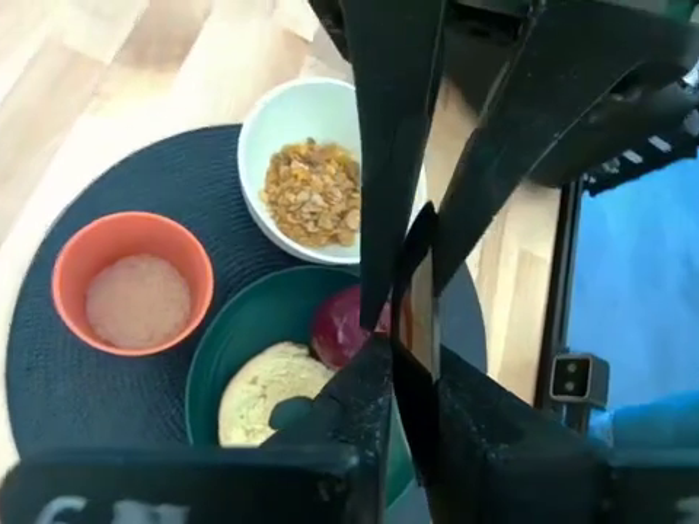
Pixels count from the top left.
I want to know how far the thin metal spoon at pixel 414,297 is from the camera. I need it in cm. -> 10.5
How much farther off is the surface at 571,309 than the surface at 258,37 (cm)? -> 7.1
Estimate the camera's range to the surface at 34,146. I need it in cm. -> 34.7
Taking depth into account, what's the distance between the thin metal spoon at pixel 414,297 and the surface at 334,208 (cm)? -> 31.3
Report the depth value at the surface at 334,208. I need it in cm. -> 41.3
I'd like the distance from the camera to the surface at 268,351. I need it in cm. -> 35.9
